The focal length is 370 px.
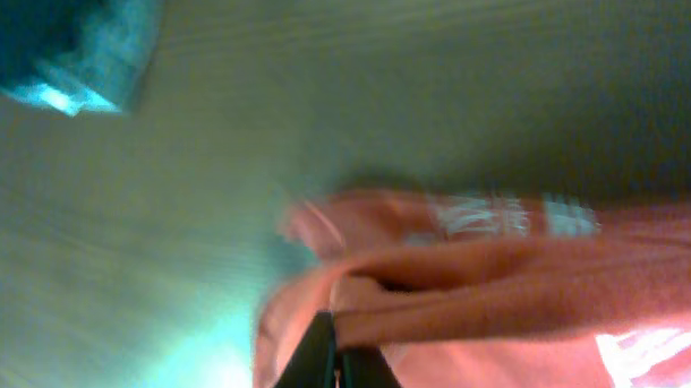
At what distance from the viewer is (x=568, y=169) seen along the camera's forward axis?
0.587 ft

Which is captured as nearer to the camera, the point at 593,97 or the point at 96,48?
the point at 593,97

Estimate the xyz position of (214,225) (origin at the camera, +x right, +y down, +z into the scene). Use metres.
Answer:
(-0.104, 0.025, 0.290)

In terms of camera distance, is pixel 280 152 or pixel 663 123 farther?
pixel 280 152

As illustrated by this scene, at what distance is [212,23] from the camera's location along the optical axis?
27.9 centimetres

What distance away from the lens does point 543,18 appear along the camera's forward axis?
0.180 meters

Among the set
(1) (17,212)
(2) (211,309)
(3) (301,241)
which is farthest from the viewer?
(1) (17,212)

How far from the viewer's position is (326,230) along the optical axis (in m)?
0.231

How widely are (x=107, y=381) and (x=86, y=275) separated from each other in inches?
4.52

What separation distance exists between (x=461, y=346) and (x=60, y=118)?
17.70 inches

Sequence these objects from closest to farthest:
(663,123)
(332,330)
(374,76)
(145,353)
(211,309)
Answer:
1. (332,330)
2. (663,123)
3. (374,76)
4. (211,309)
5. (145,353)

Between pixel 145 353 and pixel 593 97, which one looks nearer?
pixel 593 97

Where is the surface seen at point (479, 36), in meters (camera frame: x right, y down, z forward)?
(0.070, -0.082, 0.194)

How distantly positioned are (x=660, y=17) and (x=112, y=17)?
1.197 ft

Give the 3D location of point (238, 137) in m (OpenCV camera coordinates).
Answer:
(-0.080, -0.042, 0.273)

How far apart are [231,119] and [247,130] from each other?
0.018 metres

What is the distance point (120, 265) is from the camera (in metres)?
0.353

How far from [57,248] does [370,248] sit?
0.397 m

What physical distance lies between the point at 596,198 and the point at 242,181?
0.720ft

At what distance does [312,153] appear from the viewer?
24.5cm

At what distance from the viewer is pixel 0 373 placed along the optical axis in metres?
0.503

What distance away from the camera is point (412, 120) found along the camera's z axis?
21.3 centimetres

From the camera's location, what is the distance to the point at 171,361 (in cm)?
32.7
